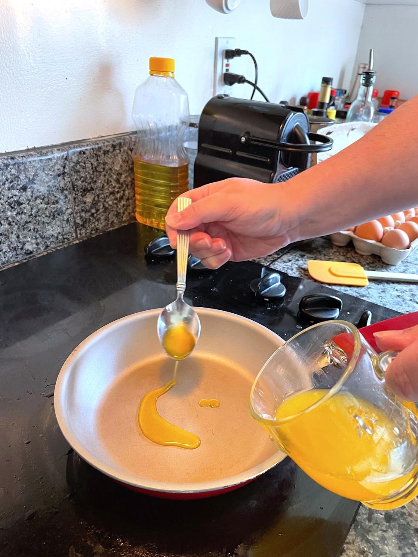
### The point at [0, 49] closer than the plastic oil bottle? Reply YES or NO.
YES

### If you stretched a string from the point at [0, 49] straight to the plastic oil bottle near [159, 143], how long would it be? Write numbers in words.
two hundred ninety-two millimetres

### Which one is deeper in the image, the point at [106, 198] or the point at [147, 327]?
the point at [106, 198]

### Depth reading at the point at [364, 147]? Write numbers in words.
six hundred four millimetres

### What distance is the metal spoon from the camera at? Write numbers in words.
six hundred sixty-five millimetres

